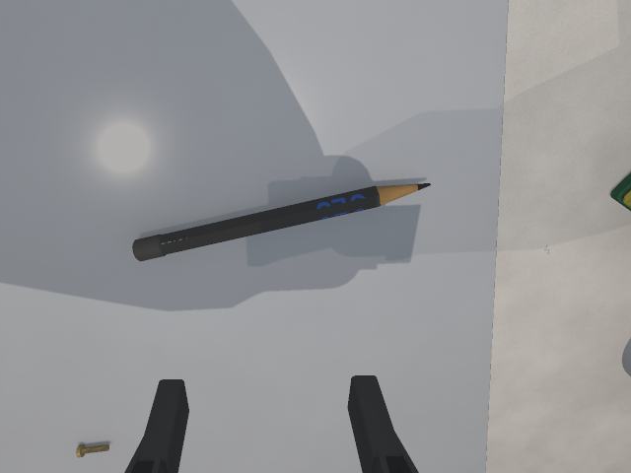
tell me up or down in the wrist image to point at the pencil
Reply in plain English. Up from the camera's view.
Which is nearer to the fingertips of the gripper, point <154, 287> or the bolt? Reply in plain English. Looks like point <154, 287>.
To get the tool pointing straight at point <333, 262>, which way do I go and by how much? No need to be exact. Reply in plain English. That's 4 cm right and 0 cm up.
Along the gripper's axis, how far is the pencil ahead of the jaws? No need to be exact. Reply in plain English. Approx. 7 cm.
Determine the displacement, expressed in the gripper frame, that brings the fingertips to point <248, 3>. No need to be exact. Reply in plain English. Estimate: 1 cm left, 12 cm up and 8 cm forward.
